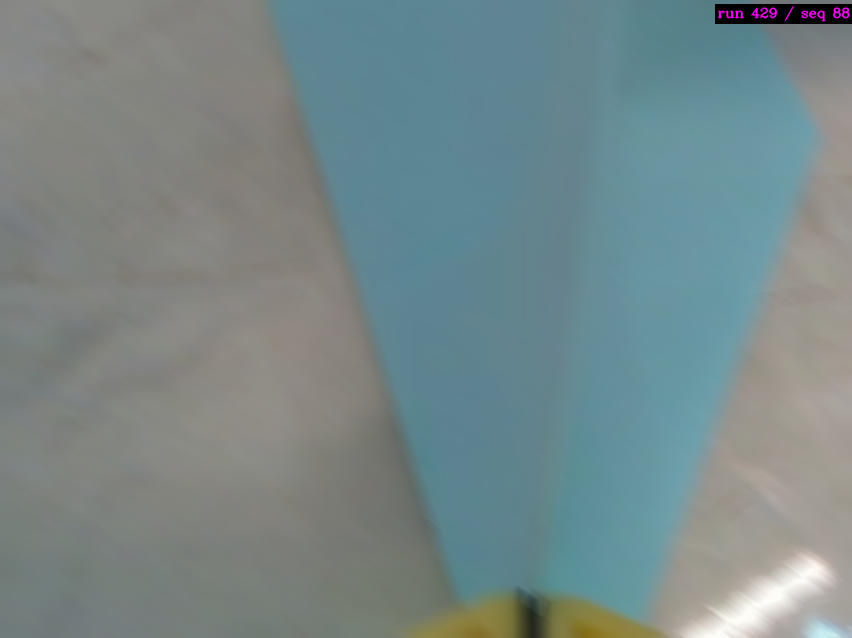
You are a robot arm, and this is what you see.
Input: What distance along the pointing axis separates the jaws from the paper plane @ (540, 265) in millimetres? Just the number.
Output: 56
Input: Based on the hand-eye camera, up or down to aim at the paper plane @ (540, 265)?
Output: up
